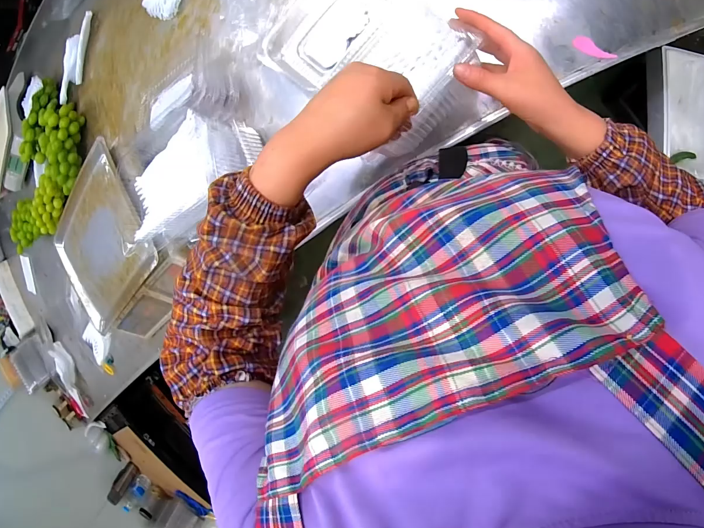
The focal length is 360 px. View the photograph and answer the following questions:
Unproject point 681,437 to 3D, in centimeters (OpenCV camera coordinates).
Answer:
(13.0, 7.6, 8.8)

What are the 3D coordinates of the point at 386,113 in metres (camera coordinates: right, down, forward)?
(0.022, -0.116, 0.261)

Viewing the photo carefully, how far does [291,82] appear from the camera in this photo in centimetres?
45.3

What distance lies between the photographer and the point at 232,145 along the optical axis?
0.436 metres

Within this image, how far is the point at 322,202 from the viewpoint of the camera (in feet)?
1.672

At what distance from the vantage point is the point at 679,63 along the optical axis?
0.565m

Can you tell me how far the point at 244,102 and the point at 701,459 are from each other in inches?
23.94

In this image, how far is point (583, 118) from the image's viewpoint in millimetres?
249

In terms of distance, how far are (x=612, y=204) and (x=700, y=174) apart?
937mm

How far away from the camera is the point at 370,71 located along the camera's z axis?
9.88 inches

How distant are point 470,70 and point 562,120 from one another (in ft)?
0.306

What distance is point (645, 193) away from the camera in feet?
0.784

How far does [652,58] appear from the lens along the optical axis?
63.1 cm

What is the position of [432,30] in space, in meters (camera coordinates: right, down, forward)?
(0.071, -0.253, 0.323)

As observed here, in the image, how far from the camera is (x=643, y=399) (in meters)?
0.107
